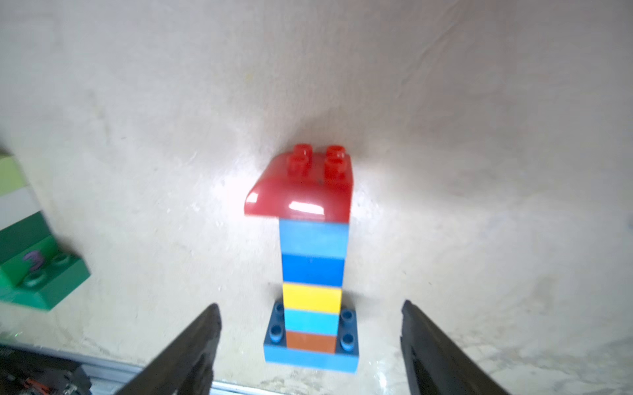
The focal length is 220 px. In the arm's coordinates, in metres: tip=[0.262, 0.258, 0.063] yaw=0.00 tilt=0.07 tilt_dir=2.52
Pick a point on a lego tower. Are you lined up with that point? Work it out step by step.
Lego tower: at (302, 190)
Going straight down, the gripper lands at: (317, 281)
Error right in the picture ≈ -0.006 m
Error up in the picture ≈ 0.050 m
Picture right, in the arm's axes = (cos(yaw), sin(yaw)) = (cos(0.00), sin(0.00)) = (1.000, 0.000)
Picture up, in the arm's axes = (-sin(yaw), cos(yaw)) = (0.000, 1.000)
Move = error right × picture right + error up × picture up = -0.006 × (1.000, 0.000) + 0.050 × (0.000, 1.000) = (-0.006, 0.050) m
New position = tip + move = (0.262, 0.258) + (-0.006, 0.050) = (0.256, 0.308) m
Length of the move = √((-0.006)² + 0.050²) = 0.050 m
Lined up (within 0.02 m)? 0.050 ≥ 0.02, so no
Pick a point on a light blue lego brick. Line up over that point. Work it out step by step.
Light blue lego brick: at (306, 239)
Going straight down, the gripper lands at: (317, 281)
Error right in the picture ≈ -0.005 m
Error up in the picture ≈ 0.025 m
Picture right, in the arm's axes = (cos(yaw), sin(yaw)) = (cos(0.00), sin(0.00)) = (1.000, 0.000)
Picture up, in the arm's axes = (-sin(yaw), cos(yaw)) = (0.000, 1.000)
Move = error right × picture right + error up × picture up = -0.005 × (1.000, 0.000) + 0.025 × (0.000, 1.000) = (-0.005, 0.025) m
New position = tip + move = (0.262, 0.258) + (-0.005, 0.025) = (0.257, 0.283) m
Length of the move = √((-0.005)² + 0.025²) = 0.025 m
Lined up to begin with (within 0.02 m)? 0.025 ≥ 0.02, so no
